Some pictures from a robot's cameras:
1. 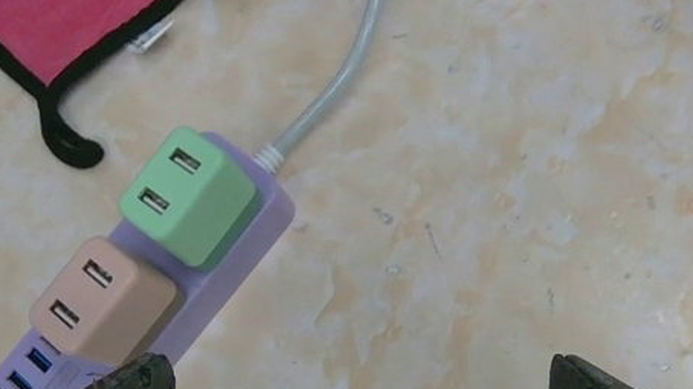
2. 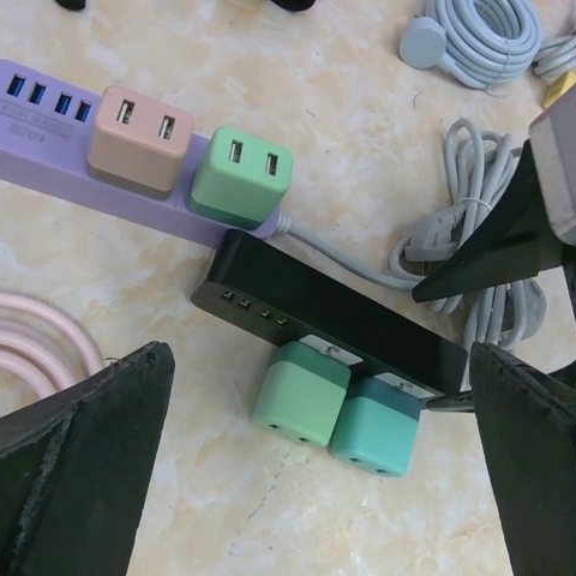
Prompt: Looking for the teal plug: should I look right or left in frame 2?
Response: right

